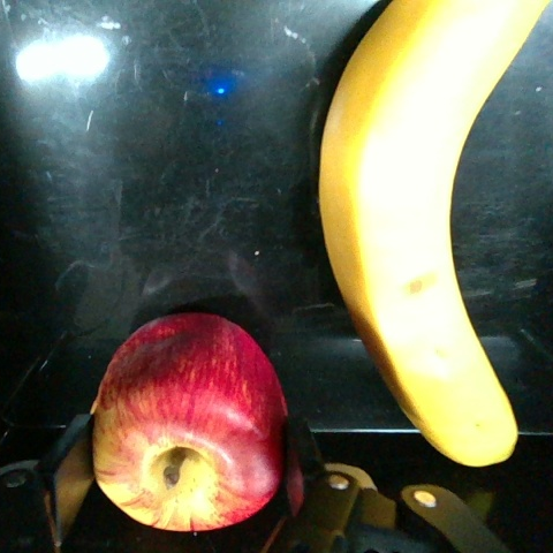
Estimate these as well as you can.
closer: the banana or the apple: The banana.
